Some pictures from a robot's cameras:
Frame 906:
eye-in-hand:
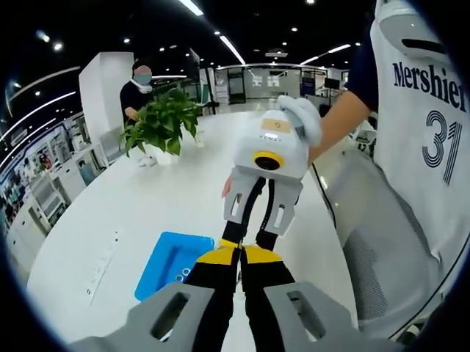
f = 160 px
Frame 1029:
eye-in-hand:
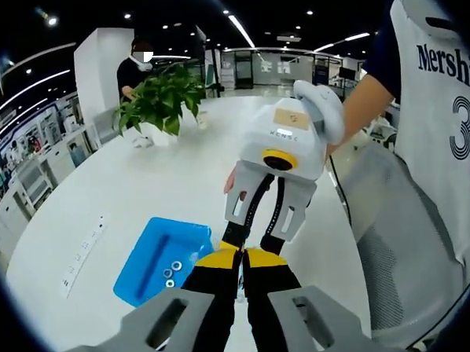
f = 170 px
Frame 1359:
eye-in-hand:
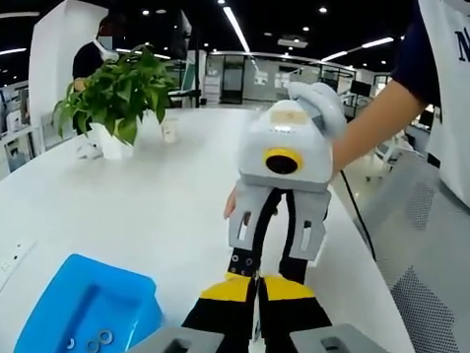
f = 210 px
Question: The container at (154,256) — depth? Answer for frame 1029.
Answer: Roughly 10.1 inches.

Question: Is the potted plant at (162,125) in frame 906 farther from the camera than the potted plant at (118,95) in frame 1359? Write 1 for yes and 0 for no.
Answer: 1

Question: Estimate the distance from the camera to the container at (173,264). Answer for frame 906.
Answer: Roughly 10.8 inches.

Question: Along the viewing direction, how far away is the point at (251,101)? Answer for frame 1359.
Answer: Roughly 228.7 inches.

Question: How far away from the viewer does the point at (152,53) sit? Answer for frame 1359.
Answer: Roughly 20.4 inches.

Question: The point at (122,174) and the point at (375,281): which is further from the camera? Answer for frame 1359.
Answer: The point at (122,174).

